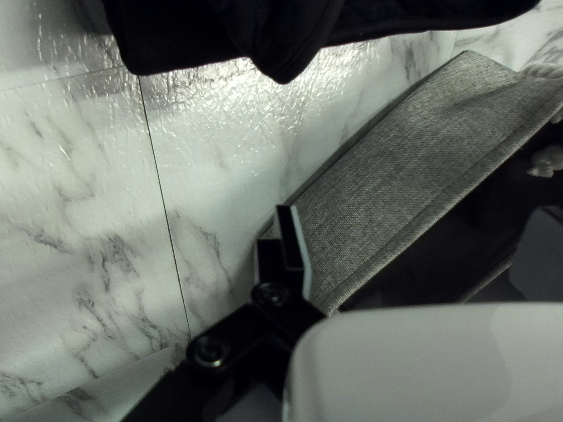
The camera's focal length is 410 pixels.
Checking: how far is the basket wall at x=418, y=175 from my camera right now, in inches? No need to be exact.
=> ~14 in
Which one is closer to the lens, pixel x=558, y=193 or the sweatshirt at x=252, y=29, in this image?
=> The sweatshirt at x=252, y=29
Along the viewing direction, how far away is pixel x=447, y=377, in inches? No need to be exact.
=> ~3 in
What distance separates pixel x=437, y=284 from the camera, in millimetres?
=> ~524 mm
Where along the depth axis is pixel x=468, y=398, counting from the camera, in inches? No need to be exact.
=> ~3 in
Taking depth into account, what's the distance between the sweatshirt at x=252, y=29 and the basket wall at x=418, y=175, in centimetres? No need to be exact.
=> ~22 cm
